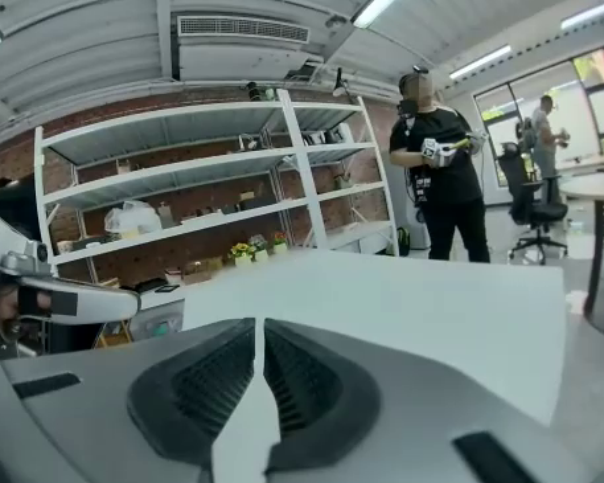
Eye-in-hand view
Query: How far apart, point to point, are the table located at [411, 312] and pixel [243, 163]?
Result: 147 cm
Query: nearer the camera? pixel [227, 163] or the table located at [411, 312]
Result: the table located at [411, 312]
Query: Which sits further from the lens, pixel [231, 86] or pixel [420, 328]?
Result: pixel [231, 86]
